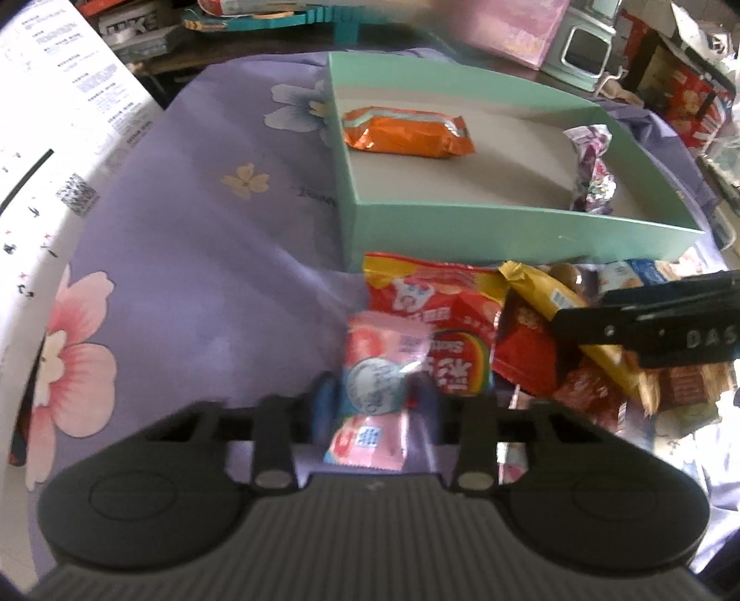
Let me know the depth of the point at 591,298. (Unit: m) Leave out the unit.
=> 0.227
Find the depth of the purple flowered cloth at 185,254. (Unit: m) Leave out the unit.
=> 0.199
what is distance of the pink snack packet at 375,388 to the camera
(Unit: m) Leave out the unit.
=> 0.151
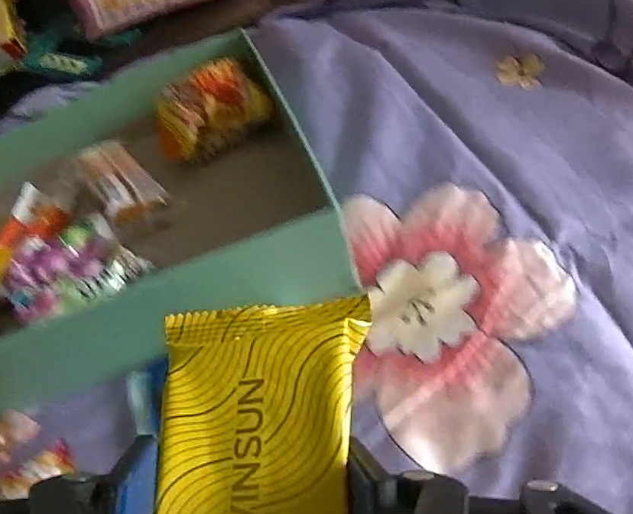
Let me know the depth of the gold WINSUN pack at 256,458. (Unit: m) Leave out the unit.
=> 0.131
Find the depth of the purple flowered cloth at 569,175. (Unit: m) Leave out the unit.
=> 0.319
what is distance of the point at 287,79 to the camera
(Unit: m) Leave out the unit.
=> 0.441
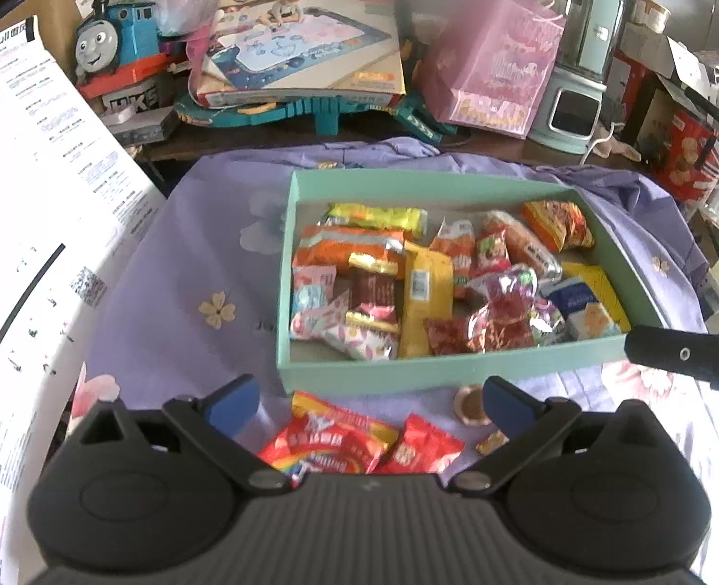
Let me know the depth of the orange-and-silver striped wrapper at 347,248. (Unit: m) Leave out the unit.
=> 0.341
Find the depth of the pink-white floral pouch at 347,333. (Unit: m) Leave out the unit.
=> 0.286
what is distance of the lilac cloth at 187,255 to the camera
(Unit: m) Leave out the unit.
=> 0.353
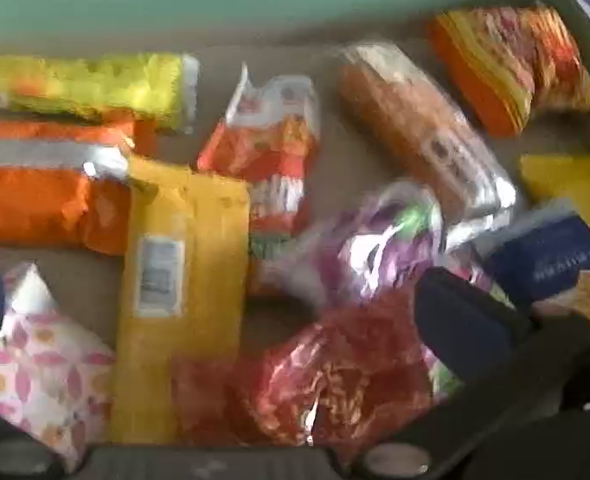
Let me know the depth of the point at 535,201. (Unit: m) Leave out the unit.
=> 0.310
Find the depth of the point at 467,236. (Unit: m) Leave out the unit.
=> 0.279
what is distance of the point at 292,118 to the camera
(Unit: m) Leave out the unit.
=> 0.298
